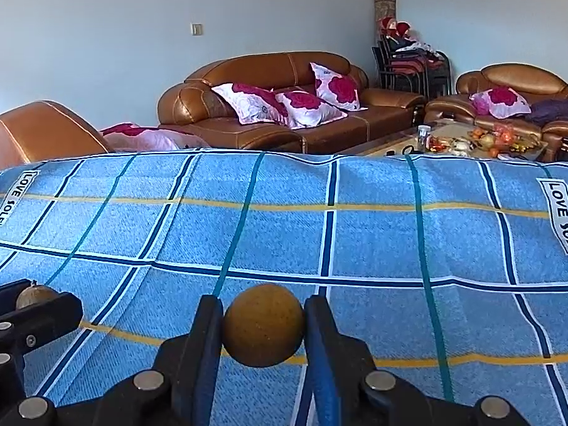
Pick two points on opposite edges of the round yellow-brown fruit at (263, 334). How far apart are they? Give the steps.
Real span: about 2.6 cm
Edge pixels: (263, 283), (263, 367)
Apparent span = 367 - 283 = 84 px
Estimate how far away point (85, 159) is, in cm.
45.6
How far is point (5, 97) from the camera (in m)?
1.862
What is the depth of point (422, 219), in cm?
30.8
